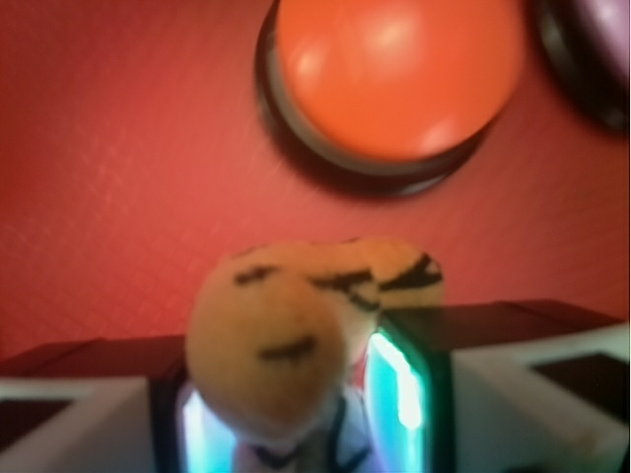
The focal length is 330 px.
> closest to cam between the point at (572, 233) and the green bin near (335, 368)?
Not in this picture.
> How much distance lies between the point at (284, 182) and the point at (97, 256), point to point, in cm?
~8.2 centimetres.
> How far is the point at (414, 213) from the point at (367, 160), in cm?
~4.0 centimetres.
> quick q: the orange button near (394, 74) under 5 centimetres from the cam?
No.
